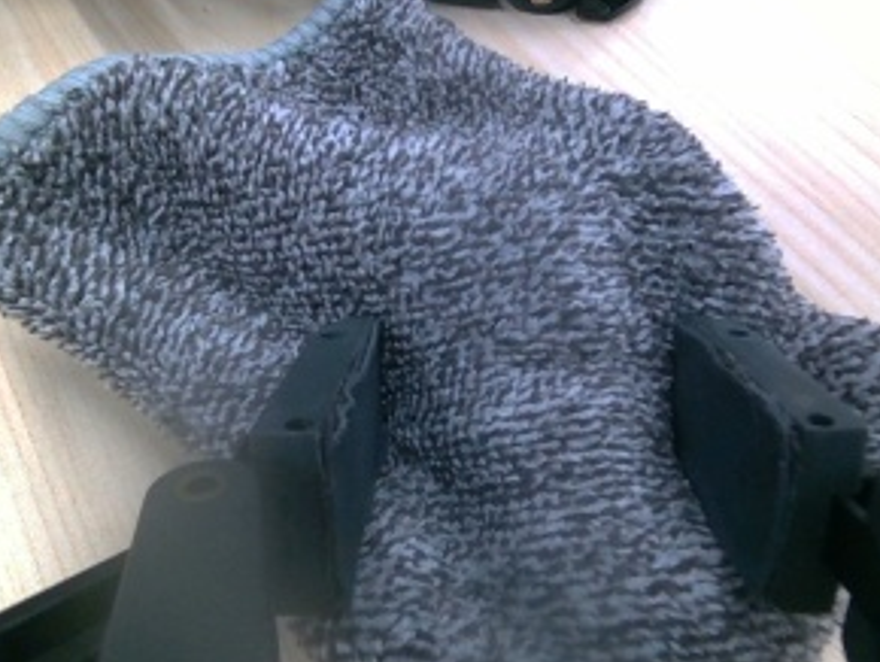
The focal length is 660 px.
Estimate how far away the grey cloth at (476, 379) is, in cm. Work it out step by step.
Physical span: about 13.0 cm
Endpoints: (82, 67), (817, 650)
Span in pixels = sqrt((817 - 82)^2 + (650 - 67)^2) = 938 px
Distance from the camera = focal length * physical span / span in pixels = 660 * 13.0 / 938 = 9.1 cm
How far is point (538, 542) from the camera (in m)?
0.084
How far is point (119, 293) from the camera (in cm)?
9.7
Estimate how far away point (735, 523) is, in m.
0.077
